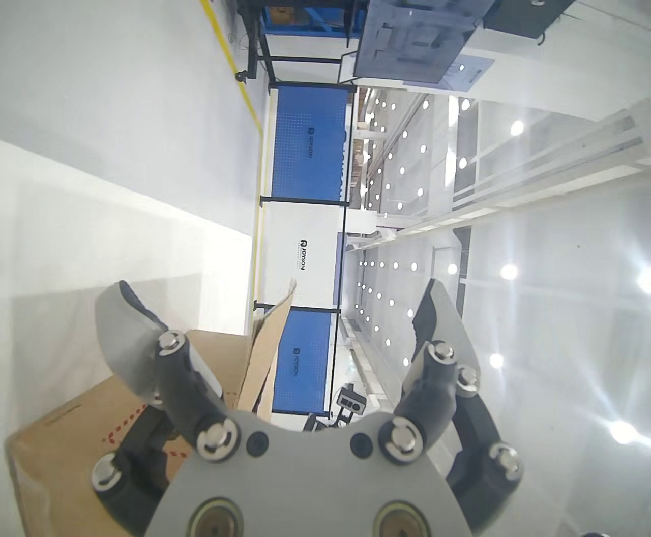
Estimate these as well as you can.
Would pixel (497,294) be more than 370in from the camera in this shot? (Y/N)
N.
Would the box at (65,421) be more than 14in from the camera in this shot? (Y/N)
N.
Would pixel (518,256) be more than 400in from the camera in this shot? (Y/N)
N.
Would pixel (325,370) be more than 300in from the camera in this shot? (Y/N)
N.
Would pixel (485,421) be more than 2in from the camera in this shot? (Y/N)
Y.
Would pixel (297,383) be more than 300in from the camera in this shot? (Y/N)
N.
